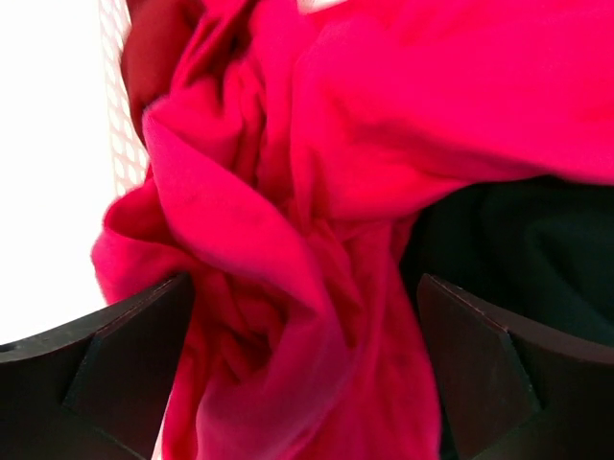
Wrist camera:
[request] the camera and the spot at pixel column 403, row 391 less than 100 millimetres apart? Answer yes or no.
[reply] No
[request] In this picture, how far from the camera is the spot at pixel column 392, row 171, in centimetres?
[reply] 13.4 centimetres
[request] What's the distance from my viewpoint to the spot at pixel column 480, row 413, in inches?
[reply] 3.7 inches
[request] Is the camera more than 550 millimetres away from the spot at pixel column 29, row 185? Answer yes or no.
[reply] No
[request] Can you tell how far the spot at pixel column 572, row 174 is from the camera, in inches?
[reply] 4.7 inches
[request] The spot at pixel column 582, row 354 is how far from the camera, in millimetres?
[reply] 67 millimetres
